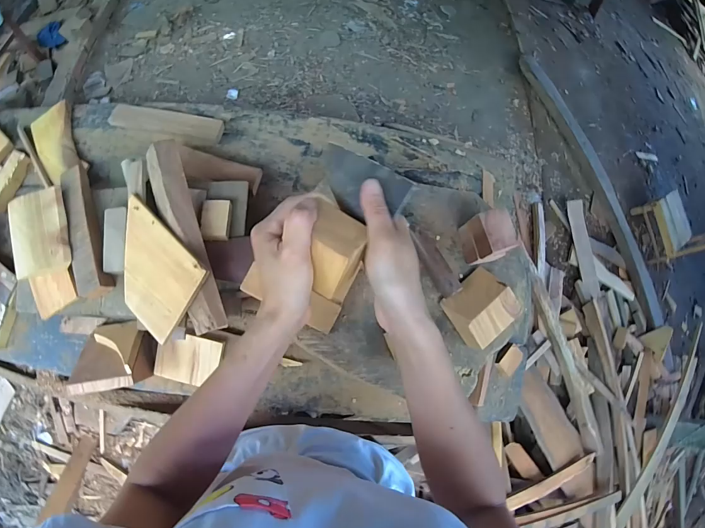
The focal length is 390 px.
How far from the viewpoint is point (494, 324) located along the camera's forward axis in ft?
1.827

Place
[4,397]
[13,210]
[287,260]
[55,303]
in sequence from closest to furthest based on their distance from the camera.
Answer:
1. [287,260]
2. [13,210]
3. [55,303]
4. [4,397]

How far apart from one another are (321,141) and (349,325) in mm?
444

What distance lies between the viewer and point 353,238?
1.055 feet

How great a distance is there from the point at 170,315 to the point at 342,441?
0.304 metres

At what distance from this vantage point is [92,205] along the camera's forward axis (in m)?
0.571

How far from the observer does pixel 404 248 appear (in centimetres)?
32.5

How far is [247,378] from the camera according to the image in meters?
0.312

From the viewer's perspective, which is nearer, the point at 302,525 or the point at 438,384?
the point at 302,525

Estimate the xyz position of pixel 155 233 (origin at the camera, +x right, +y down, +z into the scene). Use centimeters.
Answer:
(-29.1, -5.1, 52.5)

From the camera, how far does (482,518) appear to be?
274 millimetres

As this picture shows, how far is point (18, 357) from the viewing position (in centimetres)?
60.3

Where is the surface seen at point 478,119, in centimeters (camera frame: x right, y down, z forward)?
(60.5, -68.0, 167.0)

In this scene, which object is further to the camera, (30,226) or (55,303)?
(55,303)

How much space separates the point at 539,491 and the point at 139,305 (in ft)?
4.325

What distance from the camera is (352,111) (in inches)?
60.27

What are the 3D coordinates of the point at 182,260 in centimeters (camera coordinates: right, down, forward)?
(-24.1, -0.8, 51.4)

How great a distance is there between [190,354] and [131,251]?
0.759ft

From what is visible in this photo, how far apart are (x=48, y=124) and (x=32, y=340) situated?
0.518m

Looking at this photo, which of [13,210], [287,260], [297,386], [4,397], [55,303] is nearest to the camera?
[287,260]

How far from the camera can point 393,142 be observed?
0.844 metres

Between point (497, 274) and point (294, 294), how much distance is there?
42.4 centimetres

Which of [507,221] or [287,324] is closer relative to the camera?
[287,324]
